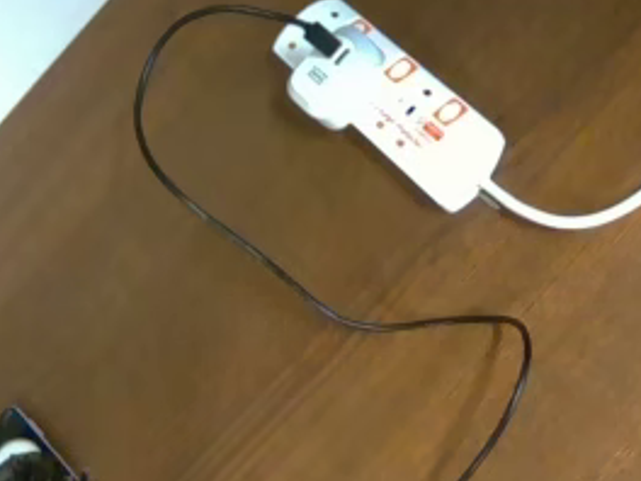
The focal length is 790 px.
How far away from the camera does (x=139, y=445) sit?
0.63 meters

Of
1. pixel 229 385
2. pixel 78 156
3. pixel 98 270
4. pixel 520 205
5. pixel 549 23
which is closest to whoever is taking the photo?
pixel 520 205

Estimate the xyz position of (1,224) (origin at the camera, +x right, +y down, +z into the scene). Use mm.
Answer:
(-278, -15, 757)

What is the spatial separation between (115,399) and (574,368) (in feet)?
1.17

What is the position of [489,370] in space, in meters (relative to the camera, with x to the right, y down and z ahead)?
(0.113, 0.086, 0.517)

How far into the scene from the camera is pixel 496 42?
0.58m

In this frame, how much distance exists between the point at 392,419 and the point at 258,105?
11.07 inches

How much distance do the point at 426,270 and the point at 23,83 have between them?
446 millimetres

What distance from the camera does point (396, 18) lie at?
623 millimetres

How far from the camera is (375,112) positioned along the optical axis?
574mm

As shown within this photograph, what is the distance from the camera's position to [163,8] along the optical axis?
744 millimetres

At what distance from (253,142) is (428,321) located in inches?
8.56

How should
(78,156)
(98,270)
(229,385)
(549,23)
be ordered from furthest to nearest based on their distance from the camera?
(78,156), (98,270), (229,385), (549,23)

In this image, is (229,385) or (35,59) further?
(35,59)

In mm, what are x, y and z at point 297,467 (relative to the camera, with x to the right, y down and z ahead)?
(-13, 157, 562)

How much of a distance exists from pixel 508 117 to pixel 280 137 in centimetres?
18.9

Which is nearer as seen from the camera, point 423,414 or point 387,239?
point 423,414

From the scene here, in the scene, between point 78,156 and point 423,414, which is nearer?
point 423,414

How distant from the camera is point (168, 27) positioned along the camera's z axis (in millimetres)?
733

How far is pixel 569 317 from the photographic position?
0.50 metres

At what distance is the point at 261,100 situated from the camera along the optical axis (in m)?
0.66

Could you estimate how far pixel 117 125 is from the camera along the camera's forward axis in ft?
2.39

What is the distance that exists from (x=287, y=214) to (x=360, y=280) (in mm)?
85
